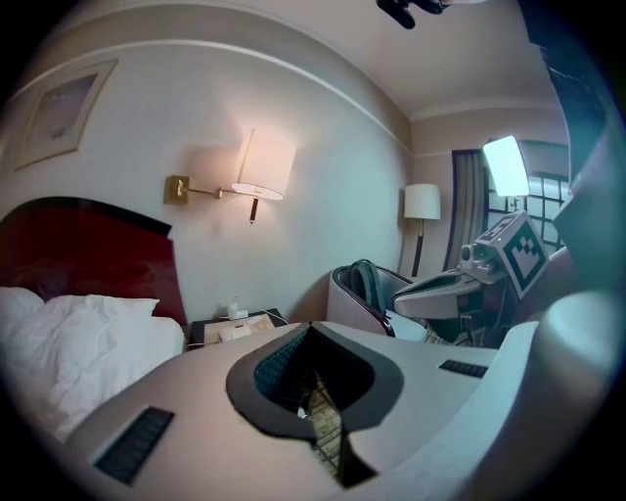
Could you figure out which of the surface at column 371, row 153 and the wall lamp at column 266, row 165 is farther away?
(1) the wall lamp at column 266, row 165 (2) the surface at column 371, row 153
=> 2
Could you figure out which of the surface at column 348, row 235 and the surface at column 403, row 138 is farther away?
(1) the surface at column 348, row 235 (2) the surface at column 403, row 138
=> 2
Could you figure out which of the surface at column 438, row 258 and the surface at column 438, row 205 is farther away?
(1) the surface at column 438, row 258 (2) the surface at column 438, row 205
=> 1
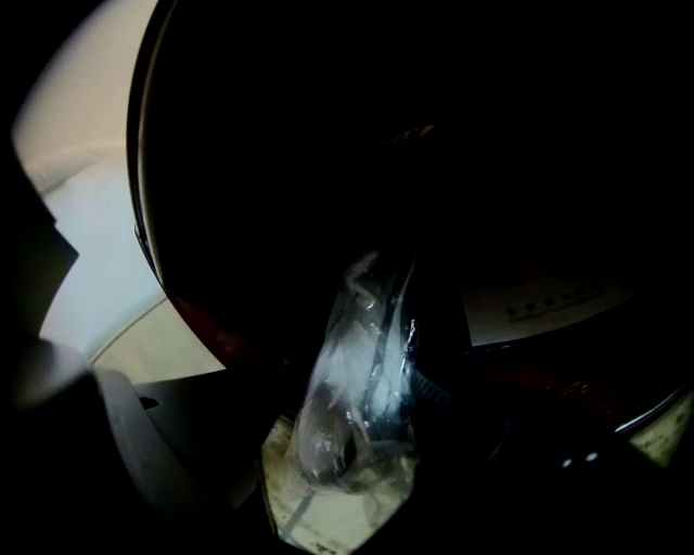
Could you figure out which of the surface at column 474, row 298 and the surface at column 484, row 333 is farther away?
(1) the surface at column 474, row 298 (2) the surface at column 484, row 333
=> 1
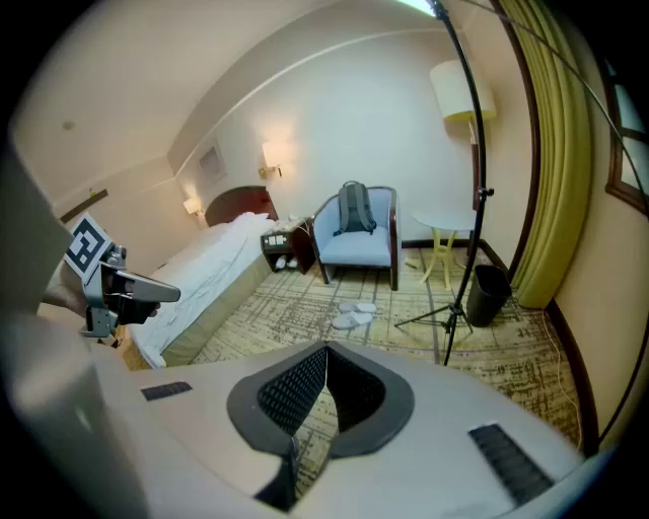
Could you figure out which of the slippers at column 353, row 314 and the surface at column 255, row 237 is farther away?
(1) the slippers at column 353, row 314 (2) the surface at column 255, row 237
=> 2
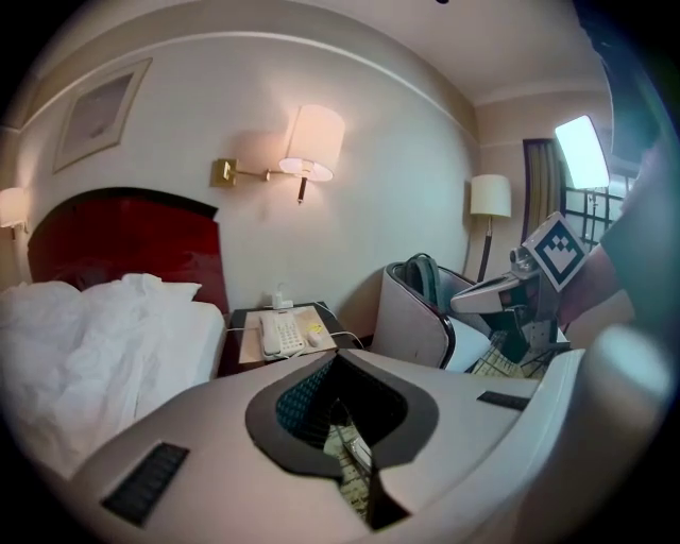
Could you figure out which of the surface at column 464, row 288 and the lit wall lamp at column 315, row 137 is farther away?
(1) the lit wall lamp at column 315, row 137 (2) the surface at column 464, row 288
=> 2
